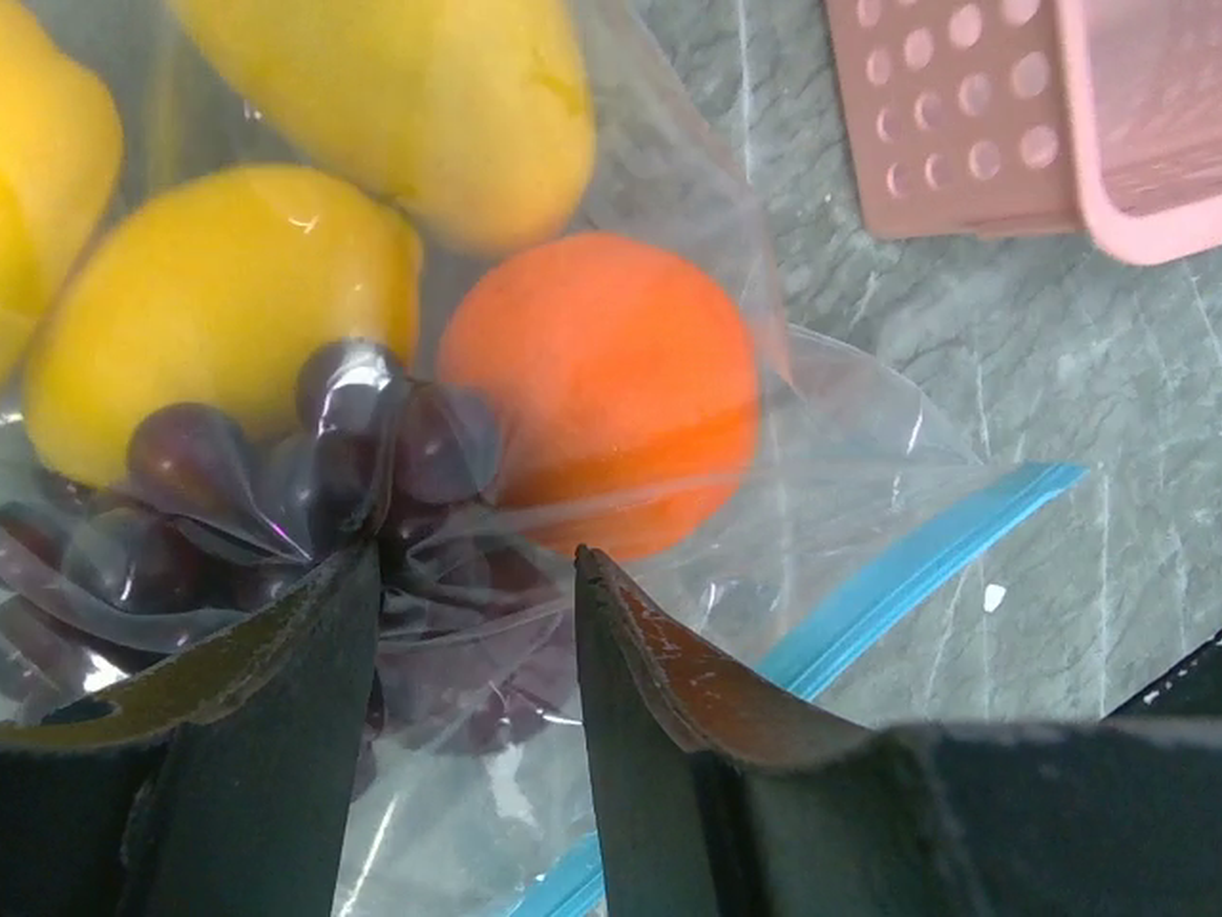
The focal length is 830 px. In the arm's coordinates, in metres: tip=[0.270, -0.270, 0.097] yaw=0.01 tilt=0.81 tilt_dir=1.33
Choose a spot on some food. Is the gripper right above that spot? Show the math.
Food: at (596, 339)
Going straight down, the gripper lands at: (469, 556)
Offset right in the picture: about 0.027 m
Offset up in the picture: about 0.041 m
Picture right, in the arm's axes = (cos(yaw), sin(yaw)) = (cos(0.01), sin(0.01)) = (1.000, 0.010)
Picture up, in the arm's axes = (-sin(yaw), cos(yaw)) = (-0.010, 1.000)
Move = offset right * picture right + offset up * picture up = 0.027 * (1.000, 0.010) + 0.041 * (-0.010, 1.000) = (0.027, 0.041) m
Target = tip + move = (0.270, -0.270) + (0.027, 0.041) = (0.297, -0.229) m
Distance to move = sqrt(0.027^2 + 0.041^2) = 0.049 m
Lined up (within 0.02 m)? 0.049 >= 0.02, so no
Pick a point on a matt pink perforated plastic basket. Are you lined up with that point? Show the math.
Matt pink perforated plastic basket: at (990, 75)
Going straight down, the gripper lands at: (469, 556)
Offset right in the picture: about 0.118 m
Offset up in the picture: about 0.100 m
Picture right, in the arm's axes = (cos(yaw), sin(yaw)) = (cos(0.01), sin(0.01)) = (1.000, 0.010)
Picture up, in the arm's axes = (-sin(yaw), cos(yaw)) = (-0.010, 1.000)
Move = offset right * picture right + offset up * picture up = 0.118 * (1.000, 0.010) + 0.100 * (-0.010, 1.000) = (0.117, 0.101) m
Target = tip + move = (0.270, -0.270) + (0.117, 0.101) = (0.387, -0.169) m
Distance to move = sqrt(0.117^2 + 0.101^2) = 0.155 m
Lined up (within 0.02 m)? 0.155 >= 0.02, so no
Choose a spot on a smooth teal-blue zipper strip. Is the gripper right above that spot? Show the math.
Smooth teal-blue zipper strip: at (917, 564)
Going straight down, the gripper lands at: (469, 556)
Offset right in the picture: about 0.109 m
Offset up in the picture: about -0.009 m
Picture right, in the arm's axes = (cos(yaw), sin(yaw)) = (cos(0.01), sin(0.01)) = (1.000, 0.010)
Picture up, in the arm's axes = (-sin(yaw), cos(yaw)) = (-0.010, 1.000)
Move = offset right * picture right + offset up * picture up = 0.109 * (1.000, 0.010) + (-0.009) * (-0.010, 1.000) = (0.109, -0.008) m
Target = tip + move = (0.270, -0.270) + (0.109, -0.008) = (0.379, -0.278) m
Distance to move = sqrt(0.109^2 + (-0.008)^2) = 0.109 m
Lined up (within 0.02 m)? 0.109 >= 0.02, so no
